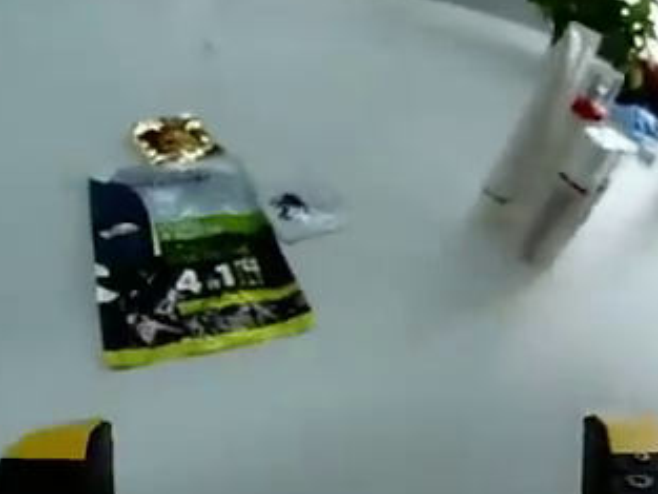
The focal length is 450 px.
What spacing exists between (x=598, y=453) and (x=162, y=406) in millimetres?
181

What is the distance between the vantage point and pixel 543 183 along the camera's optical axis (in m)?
0.32

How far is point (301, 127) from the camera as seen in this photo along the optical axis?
1.337ft

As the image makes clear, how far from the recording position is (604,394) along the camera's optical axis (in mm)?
263

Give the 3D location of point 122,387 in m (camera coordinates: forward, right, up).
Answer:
(0.191, -0.099, -0.068)

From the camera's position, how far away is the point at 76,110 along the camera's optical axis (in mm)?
339

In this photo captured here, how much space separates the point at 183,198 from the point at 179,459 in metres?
0.18

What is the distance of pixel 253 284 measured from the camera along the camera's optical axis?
0.26 meters

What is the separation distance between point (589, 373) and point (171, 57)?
0.51 m

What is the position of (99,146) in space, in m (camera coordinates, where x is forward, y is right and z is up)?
(0.312, -0.181, 0.078)

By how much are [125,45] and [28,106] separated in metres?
0.17

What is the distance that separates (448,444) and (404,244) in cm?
15.1

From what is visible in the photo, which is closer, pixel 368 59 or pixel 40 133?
pixel 40 133

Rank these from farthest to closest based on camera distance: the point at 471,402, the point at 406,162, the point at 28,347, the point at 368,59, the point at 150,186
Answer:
the point at 368,59
the point at 406,162
the point at 150,186
the point at 471,402
the point at 28,347

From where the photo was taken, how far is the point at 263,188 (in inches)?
12.90

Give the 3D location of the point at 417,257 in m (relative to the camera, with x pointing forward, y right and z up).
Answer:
(0.316, 0.063, -0.008)

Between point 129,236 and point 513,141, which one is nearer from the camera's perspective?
point 129,236

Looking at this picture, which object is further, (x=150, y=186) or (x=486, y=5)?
(x=486, y=5)

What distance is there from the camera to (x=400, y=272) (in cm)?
30.0

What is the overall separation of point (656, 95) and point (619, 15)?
513 millimetres

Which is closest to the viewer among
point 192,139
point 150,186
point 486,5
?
point 150,186

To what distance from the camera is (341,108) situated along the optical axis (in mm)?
458

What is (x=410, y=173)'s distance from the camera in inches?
15.62
